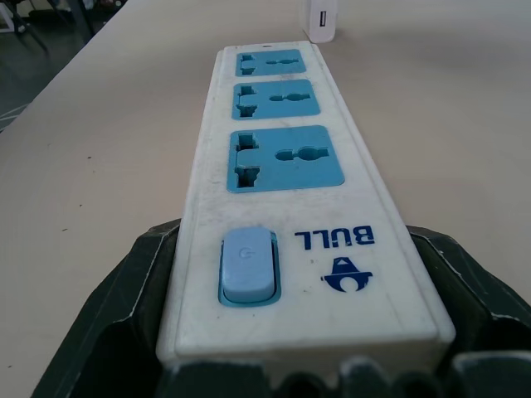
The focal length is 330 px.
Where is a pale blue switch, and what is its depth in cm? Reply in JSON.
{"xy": [247, 266], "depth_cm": 6.7}
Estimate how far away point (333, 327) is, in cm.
6.1
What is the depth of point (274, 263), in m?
0.070
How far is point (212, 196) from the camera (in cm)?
8.8
